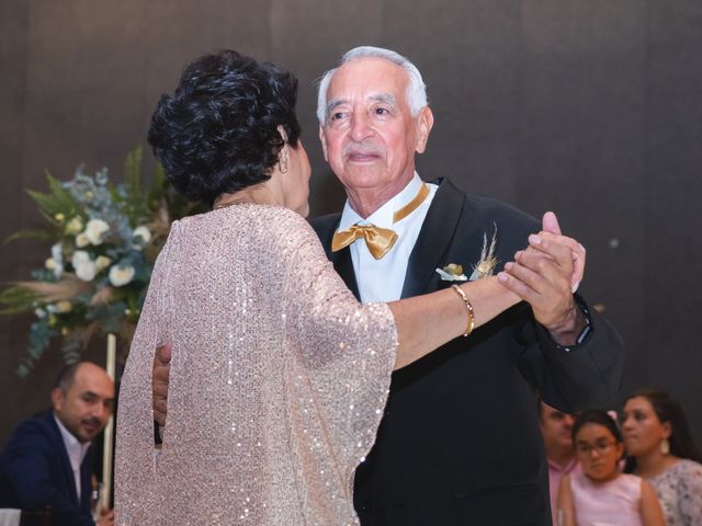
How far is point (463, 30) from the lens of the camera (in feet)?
21.3

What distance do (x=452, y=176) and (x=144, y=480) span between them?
15.0ft

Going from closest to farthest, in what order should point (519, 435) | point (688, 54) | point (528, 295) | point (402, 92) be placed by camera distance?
point (528, 295) < point (519, 435) < point (402, 92) < point (688, 54)

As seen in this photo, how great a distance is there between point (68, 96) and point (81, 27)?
48 centimetres

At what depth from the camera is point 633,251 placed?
6.05 metres

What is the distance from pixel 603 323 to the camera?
242 cm

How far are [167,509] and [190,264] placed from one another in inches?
18.2

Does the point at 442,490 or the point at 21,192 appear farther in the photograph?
the point at 21,192

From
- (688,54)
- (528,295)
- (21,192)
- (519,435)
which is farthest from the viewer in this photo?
(21,192)

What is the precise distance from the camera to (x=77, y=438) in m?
5.43

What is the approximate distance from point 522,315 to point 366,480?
540 mm

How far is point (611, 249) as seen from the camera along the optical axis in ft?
20.0

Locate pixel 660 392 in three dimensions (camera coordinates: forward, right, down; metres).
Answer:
(5.30, 1.54, 0.65)

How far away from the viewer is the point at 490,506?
242cm

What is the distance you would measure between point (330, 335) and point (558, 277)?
24.2 inches

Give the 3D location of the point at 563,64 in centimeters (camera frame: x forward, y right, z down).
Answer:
(623, 124, -116)

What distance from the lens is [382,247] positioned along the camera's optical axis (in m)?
2.72

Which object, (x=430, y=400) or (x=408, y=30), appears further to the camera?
(x=408, y=30)

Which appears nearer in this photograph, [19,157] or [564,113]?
[564,113]

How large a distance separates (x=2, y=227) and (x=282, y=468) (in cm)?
600

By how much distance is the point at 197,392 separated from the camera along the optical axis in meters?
1.96

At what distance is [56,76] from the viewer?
741 cm

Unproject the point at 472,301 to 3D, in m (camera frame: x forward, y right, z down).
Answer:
(1.96, 0.22, 0.07)
